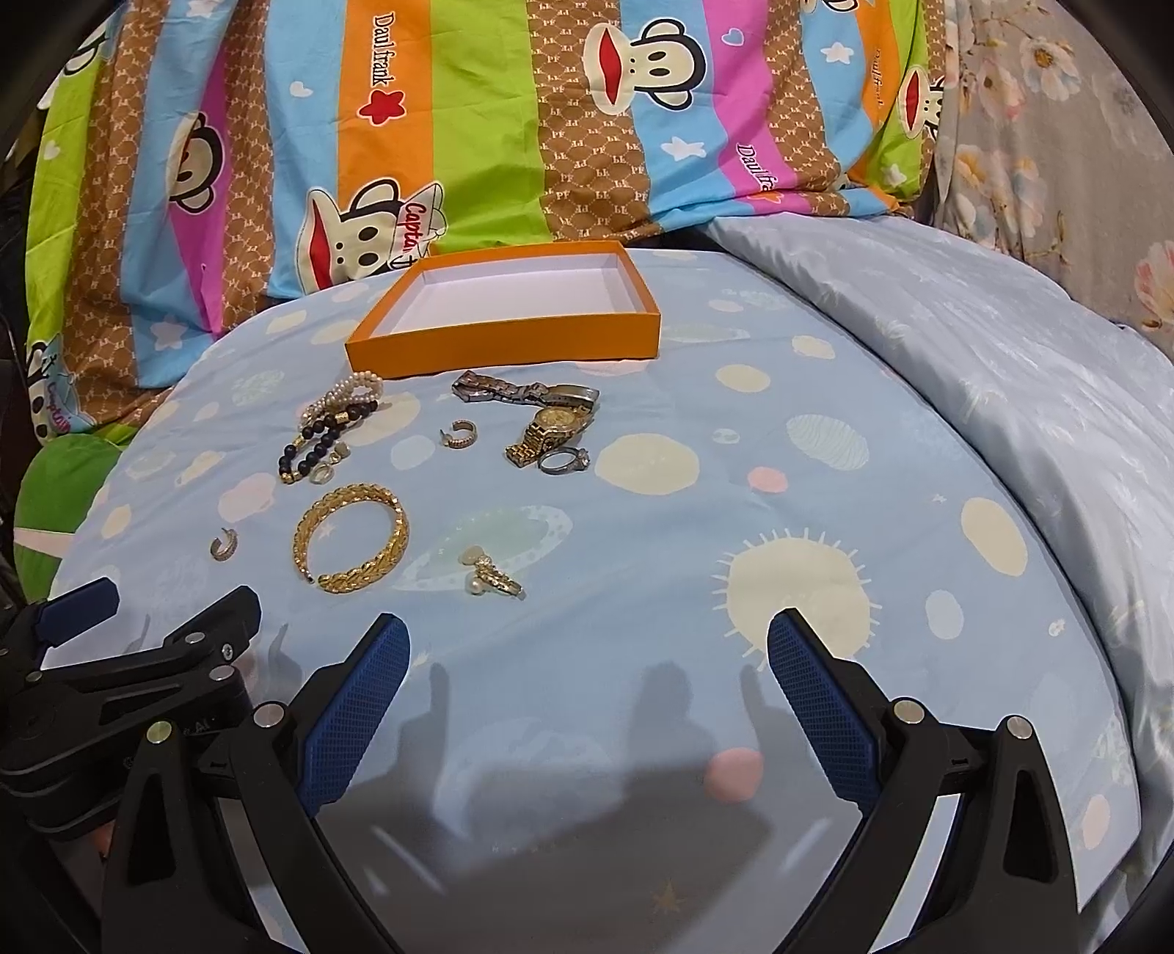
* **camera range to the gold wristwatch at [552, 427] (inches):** 8.5
